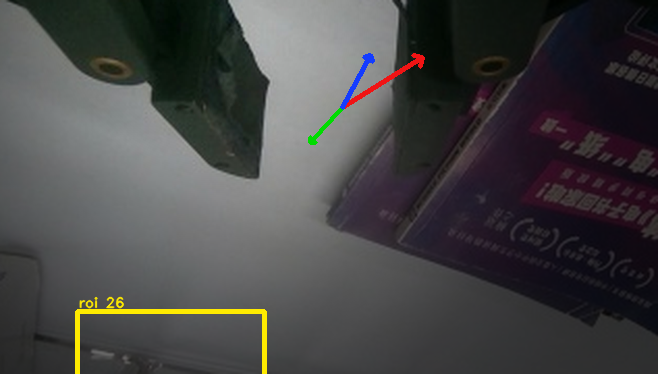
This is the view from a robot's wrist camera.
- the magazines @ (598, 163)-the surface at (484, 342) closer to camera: magazines @ (598, 163)
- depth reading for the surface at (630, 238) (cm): 21.7
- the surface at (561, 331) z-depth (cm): 29.1
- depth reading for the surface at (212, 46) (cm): 7.6
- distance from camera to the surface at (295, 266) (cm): 22.0
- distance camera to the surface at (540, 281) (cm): 22.4
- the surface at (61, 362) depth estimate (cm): 23.5
